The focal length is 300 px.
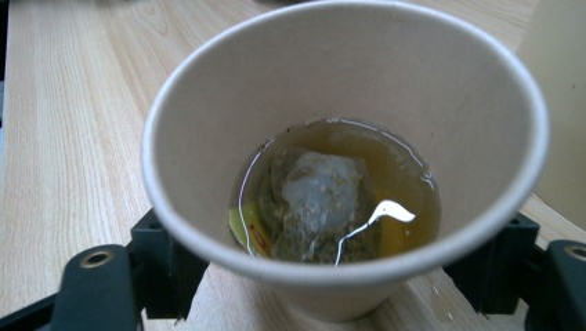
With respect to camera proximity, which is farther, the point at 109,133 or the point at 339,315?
the point at 109,133

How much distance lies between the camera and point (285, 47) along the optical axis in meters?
0.09

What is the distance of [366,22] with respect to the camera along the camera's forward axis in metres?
0.08

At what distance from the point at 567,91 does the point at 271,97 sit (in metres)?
0.10

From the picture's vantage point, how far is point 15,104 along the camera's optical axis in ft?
0.70

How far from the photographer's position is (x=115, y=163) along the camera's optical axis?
0.549 feet

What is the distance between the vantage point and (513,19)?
0.21 metres

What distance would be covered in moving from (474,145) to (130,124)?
0.618 feet

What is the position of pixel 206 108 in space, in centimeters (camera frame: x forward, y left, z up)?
(7.8, 2.2, 1.5)

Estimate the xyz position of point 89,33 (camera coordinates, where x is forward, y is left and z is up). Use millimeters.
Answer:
(270, 184, 119)

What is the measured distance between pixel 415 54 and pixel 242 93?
0.157 feet

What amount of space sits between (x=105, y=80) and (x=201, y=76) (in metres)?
0.19

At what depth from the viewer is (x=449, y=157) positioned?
6.6 cm

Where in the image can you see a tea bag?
[318,200]

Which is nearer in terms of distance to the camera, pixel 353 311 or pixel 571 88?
pixel 353 311

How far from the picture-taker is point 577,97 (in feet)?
0.33

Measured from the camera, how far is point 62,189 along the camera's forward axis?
16.0 centimetres

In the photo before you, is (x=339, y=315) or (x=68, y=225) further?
(x=68, y=225)
